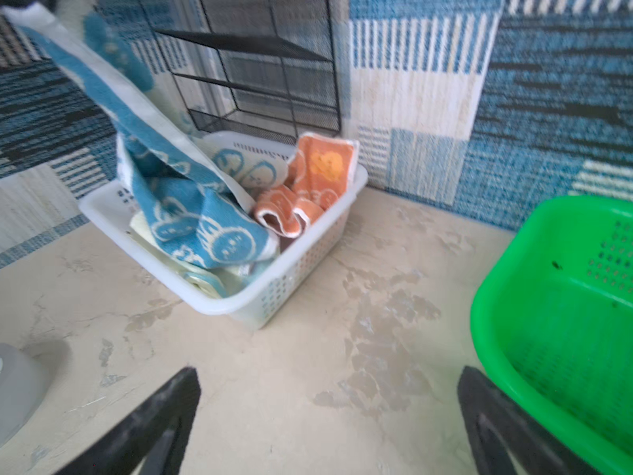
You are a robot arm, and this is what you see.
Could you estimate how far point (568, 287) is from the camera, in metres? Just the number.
0.303
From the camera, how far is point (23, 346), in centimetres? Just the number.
36.2
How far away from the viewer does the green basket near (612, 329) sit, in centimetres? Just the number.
26.4
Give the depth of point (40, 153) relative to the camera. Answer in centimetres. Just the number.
52.6
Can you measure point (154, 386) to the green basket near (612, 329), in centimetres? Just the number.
48.9
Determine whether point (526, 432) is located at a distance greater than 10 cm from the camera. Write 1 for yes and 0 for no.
0
